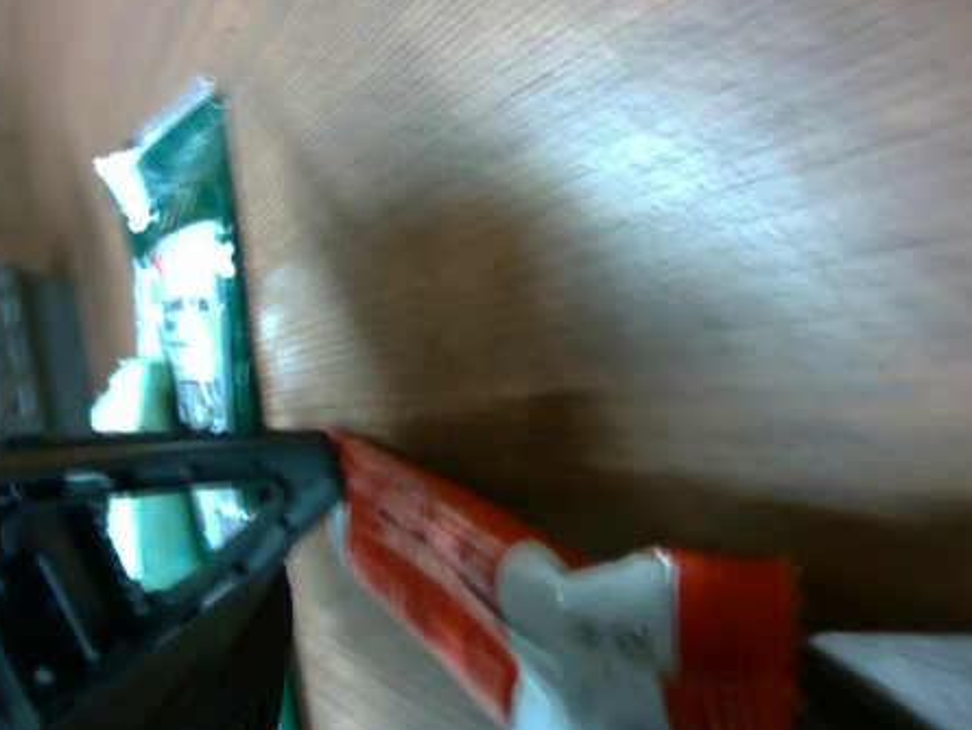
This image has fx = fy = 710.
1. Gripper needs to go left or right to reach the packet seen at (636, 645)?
The answer is right.
